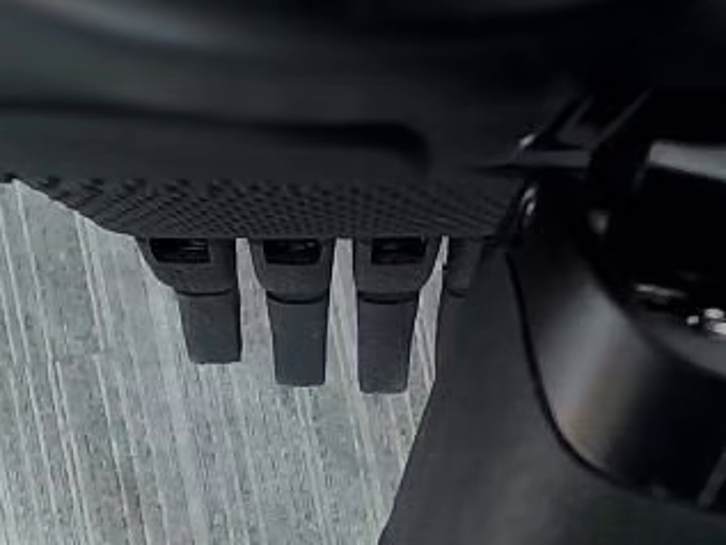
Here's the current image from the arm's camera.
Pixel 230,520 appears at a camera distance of 21 inches.
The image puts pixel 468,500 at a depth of 3 inches.
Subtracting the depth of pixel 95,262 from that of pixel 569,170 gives -19 inches.
